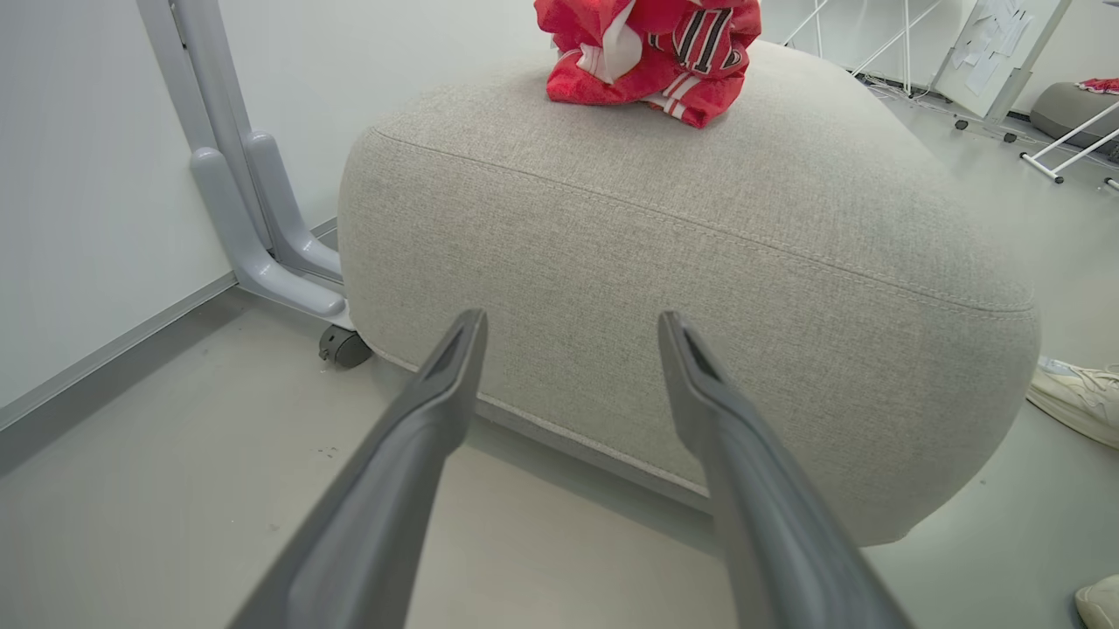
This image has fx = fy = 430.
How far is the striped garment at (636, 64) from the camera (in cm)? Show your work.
Physical span ~ 14.7 cm
Edge pixels: (556, 64), (748, 64)
Span in pixels = 748 - 556 = 192 px
Distance from the camera = focal length * physical span / span in pixels = 430 * 14.7 / 192 = 32.9 cm
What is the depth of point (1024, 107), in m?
2.158
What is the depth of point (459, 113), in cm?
32.7
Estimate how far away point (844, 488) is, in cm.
28.4
